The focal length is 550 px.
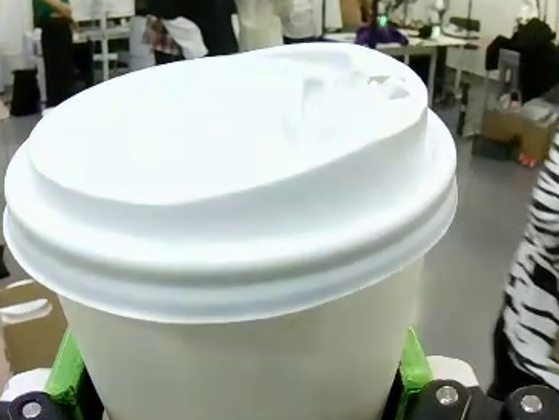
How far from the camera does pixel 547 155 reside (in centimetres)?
421.5

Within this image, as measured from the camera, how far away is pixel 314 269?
0.253ft

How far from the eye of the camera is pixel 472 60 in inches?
219.02

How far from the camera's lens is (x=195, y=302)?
0.076m

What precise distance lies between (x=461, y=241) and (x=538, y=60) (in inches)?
74.17

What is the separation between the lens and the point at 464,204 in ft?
11.699

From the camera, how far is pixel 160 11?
2.902 metres

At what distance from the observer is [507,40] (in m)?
4.197

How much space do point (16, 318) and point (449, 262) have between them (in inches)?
102.58

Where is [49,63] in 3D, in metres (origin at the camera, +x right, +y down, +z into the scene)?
(-1.777, -1.139, 3.965)

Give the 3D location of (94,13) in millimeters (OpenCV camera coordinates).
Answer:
(-1662, -1793, 4635)

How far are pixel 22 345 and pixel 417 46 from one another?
13.674 feet

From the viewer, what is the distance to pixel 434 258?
2.942 metres

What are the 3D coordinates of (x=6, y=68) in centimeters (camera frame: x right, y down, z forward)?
(-312.2, -162.7, 571.8)

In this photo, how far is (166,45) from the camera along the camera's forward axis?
3248 mm
